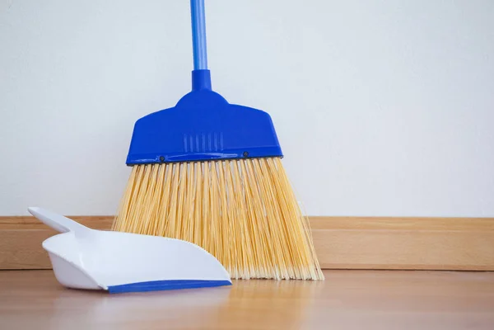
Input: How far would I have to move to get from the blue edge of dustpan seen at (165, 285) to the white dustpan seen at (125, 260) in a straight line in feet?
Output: roughly 0.2 ft
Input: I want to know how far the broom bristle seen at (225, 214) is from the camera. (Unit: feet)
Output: roughly 4.4 ft
